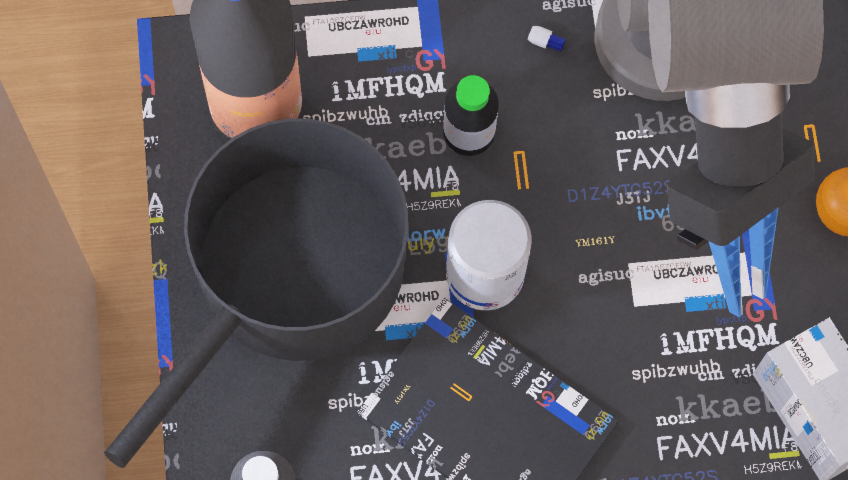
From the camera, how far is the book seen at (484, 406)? about 1.85 m
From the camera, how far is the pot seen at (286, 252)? about 1.90 m
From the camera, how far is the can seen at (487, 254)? about 1.80 m
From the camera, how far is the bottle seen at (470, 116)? about 1.86 m
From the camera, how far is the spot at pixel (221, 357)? about 1.88 m
